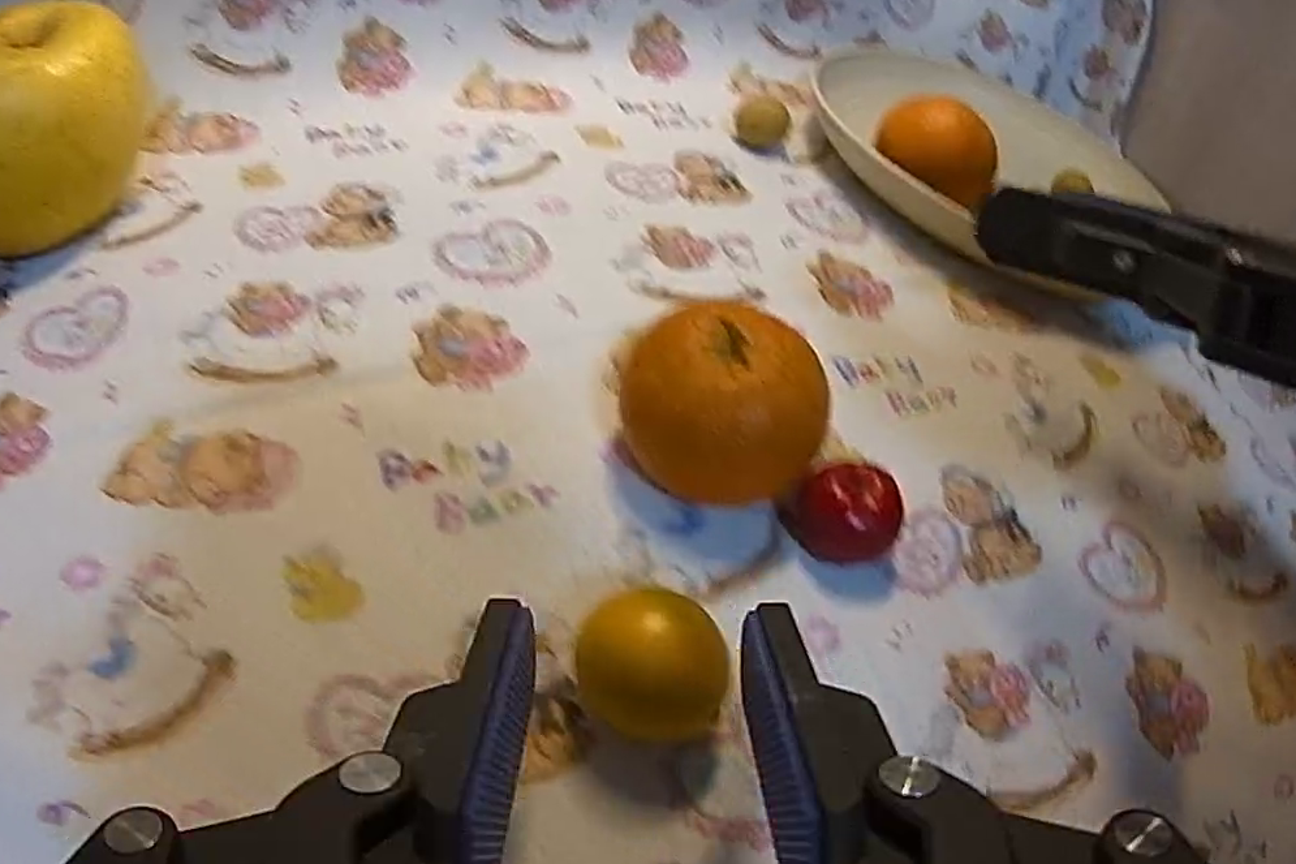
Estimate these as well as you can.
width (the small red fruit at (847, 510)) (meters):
0.03
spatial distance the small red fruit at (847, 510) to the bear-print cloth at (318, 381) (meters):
0.13
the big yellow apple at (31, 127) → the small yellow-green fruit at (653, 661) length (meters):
0.22
